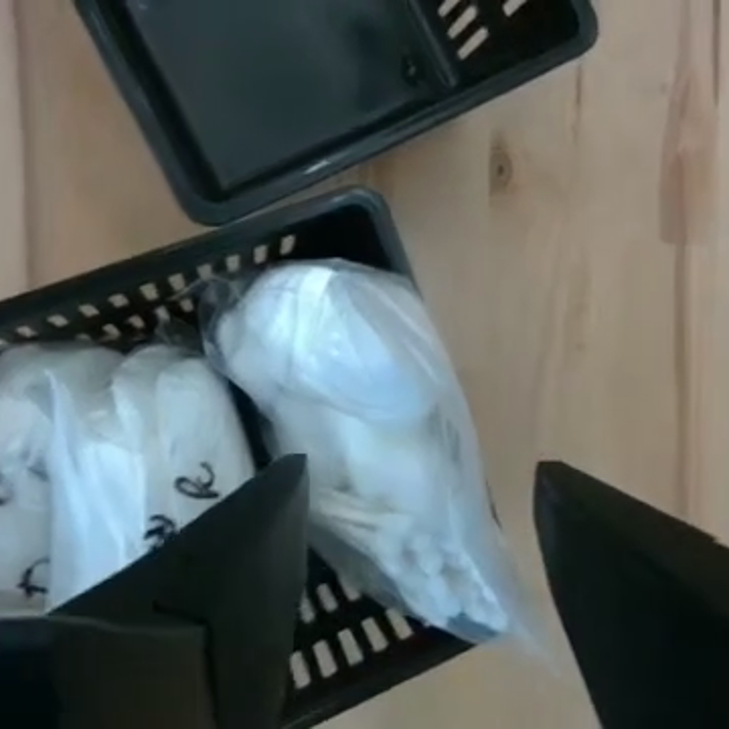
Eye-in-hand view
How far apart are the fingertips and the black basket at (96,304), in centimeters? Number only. 8.3
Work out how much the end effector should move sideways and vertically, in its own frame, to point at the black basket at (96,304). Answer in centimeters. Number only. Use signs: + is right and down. [-6.9, -2.0]
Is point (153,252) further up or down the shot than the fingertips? up
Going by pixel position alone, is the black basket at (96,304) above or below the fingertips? above
